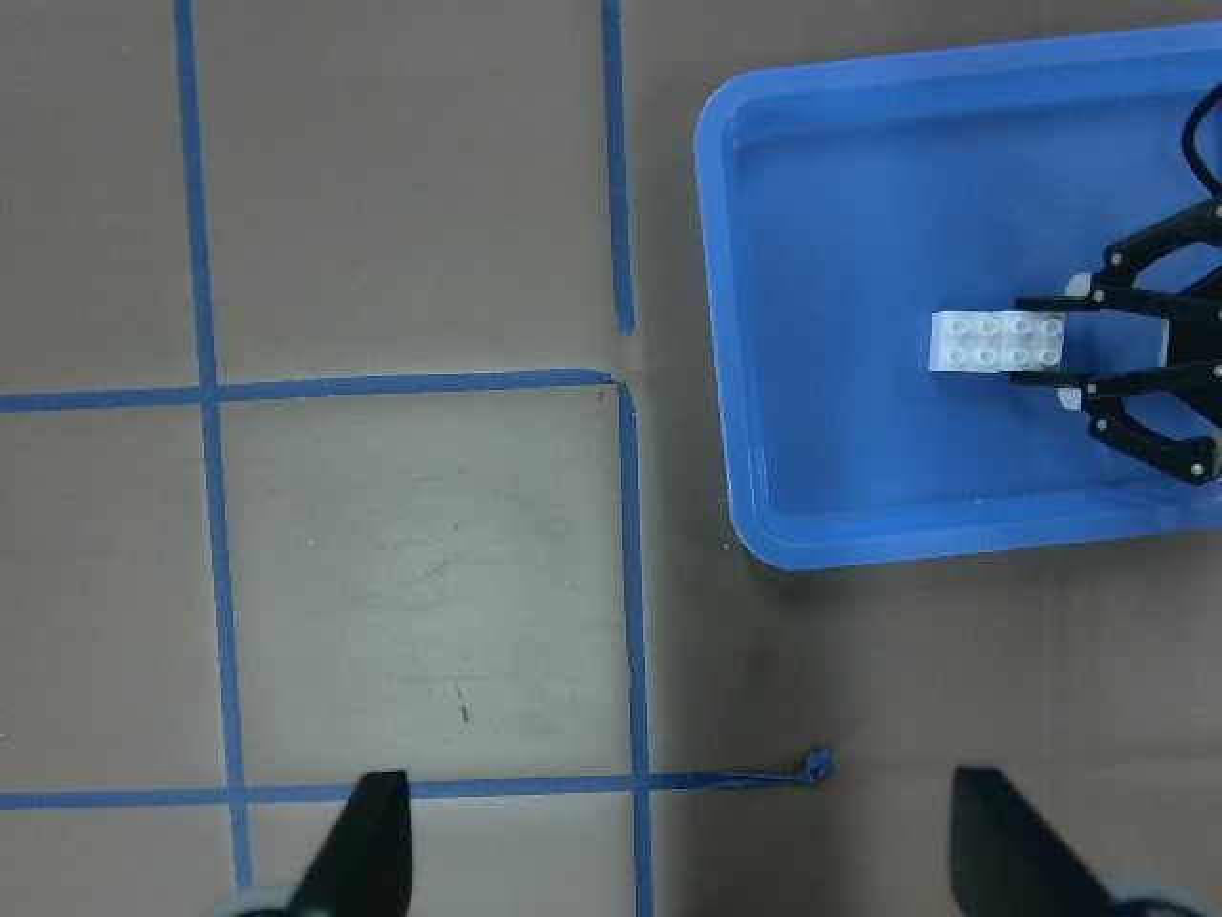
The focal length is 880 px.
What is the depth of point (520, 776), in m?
0.527
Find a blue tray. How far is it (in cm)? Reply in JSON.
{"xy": [881, 191], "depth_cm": 49.7}
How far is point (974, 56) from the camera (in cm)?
46.2
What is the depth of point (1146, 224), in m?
0.496
